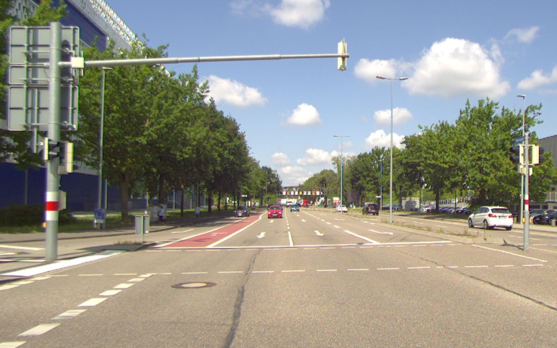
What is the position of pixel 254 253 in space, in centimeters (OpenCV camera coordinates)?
(-72, 248, 1507)

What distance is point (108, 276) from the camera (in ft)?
34.9

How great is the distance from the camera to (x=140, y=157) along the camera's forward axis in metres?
39.7

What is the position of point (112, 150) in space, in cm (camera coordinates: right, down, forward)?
(-1249, -165, 3725)

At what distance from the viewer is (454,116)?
50.6 metres

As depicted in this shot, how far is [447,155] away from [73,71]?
38040 millimetres

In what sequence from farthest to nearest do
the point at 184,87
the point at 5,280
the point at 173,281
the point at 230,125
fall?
the point at 230,125
the point at 184,87
the point at 5,280
the point at 173,281

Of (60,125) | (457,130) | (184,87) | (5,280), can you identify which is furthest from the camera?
(457,130)

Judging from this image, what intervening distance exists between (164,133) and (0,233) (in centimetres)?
1240

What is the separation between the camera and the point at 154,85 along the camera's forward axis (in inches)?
1380

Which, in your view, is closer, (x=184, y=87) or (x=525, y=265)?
(x=525, y=265)

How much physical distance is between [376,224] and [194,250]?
16.3 metres

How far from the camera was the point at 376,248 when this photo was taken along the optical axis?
1537 centimetres

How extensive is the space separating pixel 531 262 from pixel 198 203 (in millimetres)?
59581

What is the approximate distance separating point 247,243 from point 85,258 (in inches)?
253

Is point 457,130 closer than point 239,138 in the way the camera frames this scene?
Yes

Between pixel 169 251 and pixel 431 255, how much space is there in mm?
8860

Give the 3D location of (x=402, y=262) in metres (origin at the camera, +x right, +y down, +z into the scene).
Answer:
(3.24, 2.22, 11.65)

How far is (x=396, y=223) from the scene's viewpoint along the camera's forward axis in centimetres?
2733

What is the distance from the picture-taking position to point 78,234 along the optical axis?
1035 inches

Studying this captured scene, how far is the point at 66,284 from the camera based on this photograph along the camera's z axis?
9.81 m

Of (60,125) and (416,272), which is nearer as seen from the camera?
(416,272)

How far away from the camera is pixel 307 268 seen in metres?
11.3
